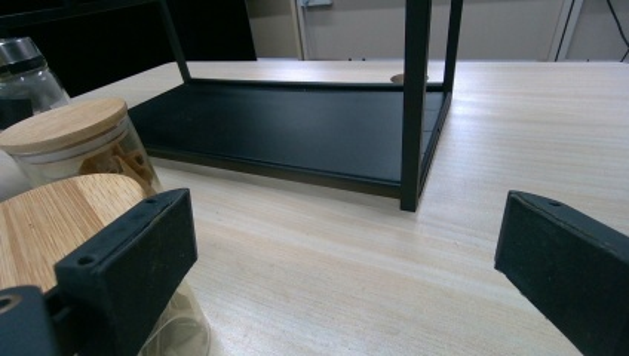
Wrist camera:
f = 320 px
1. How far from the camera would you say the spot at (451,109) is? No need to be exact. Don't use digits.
Twenty-five centimetres.
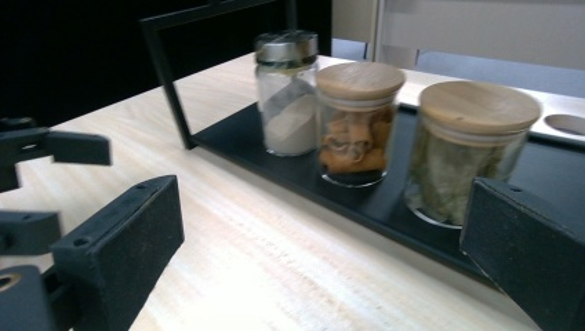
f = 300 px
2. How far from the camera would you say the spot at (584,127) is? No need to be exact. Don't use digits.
Thirty-four centimetres.
